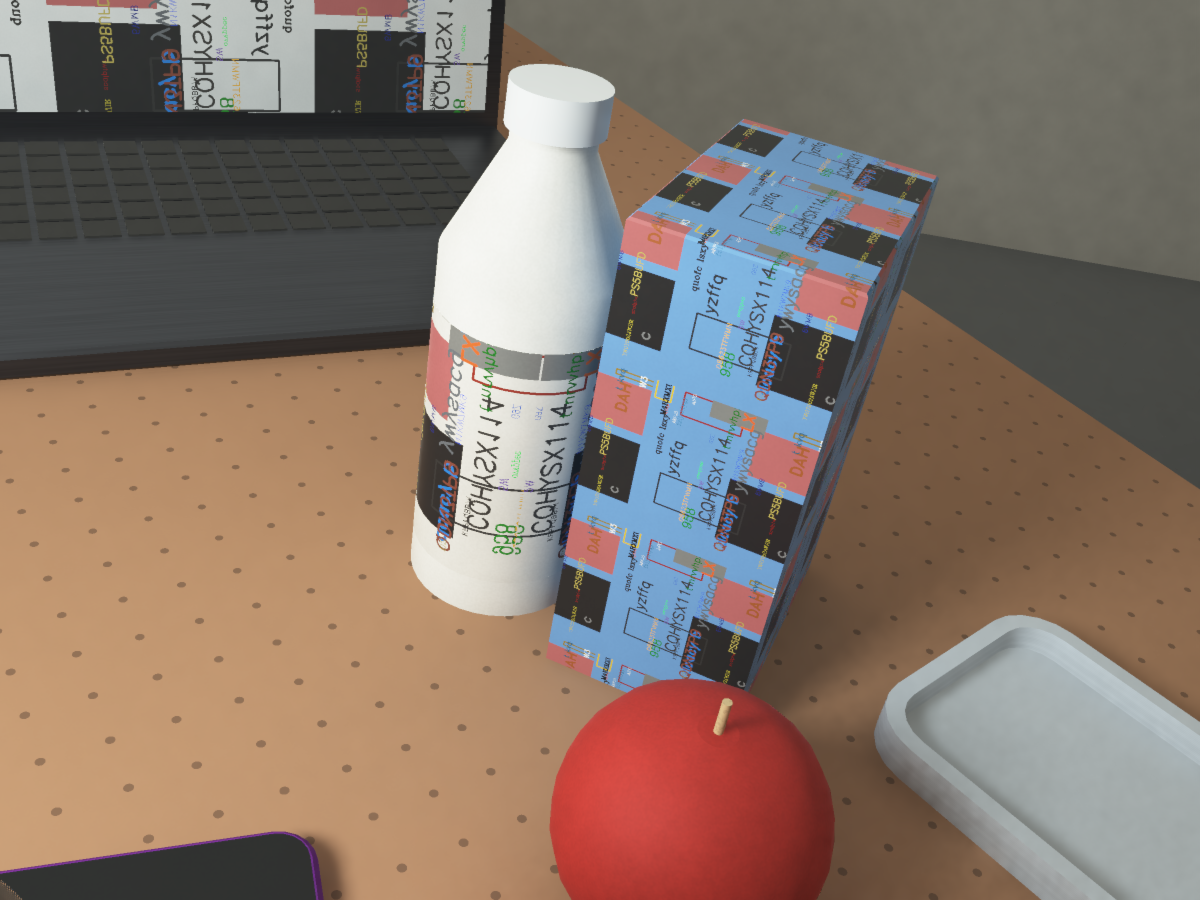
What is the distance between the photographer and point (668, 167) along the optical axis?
77.8cm

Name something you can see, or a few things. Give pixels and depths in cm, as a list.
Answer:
- bottle [517,350]: 35.5 cm
- laptop [233,175]: 63.6 cm

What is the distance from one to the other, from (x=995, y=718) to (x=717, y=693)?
0.475 feet

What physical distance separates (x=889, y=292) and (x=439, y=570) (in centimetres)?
17.3

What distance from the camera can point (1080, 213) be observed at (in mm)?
2748

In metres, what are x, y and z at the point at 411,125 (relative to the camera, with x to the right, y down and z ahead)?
(-0.113, -0.195, 0.734)

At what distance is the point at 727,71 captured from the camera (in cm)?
261.5

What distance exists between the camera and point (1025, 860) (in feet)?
1.16

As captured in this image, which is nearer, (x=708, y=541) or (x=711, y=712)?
(x=711, y=712)

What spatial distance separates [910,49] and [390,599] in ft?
8.02

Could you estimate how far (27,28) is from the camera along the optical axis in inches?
24.57

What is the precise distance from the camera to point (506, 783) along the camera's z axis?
35.7 centimetres

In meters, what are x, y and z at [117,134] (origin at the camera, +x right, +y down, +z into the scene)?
(-0.260, -0.170, 0.657)

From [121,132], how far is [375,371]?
25.1cm

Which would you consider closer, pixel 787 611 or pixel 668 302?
pixel 668 302

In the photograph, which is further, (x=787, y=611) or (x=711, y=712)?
(x=787, y=611)

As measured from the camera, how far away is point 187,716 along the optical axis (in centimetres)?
35.8

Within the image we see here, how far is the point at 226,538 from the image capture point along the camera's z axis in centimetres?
42.4
